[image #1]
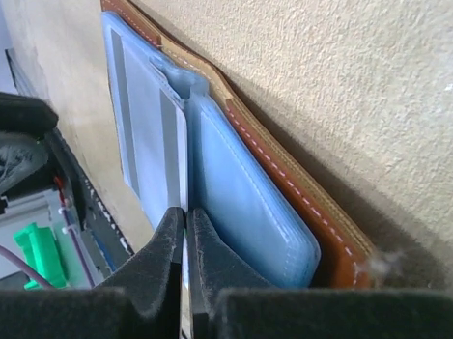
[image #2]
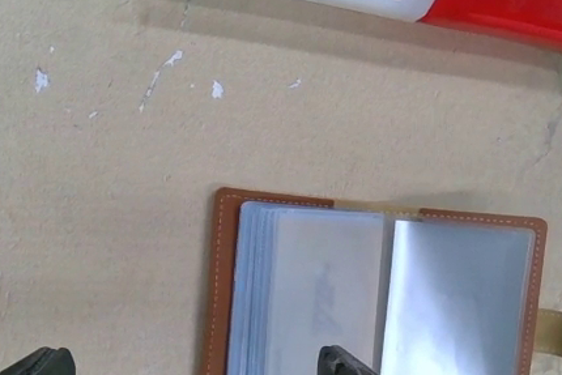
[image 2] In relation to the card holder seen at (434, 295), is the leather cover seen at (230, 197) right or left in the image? Left.
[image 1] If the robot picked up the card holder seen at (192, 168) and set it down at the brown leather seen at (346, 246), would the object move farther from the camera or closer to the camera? Closer.
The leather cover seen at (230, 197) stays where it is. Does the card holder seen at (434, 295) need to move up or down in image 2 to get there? Up.
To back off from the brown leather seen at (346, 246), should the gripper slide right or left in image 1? Left.
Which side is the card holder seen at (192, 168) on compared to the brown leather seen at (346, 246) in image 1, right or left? Left.
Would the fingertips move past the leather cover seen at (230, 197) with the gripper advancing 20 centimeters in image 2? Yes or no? Yes.
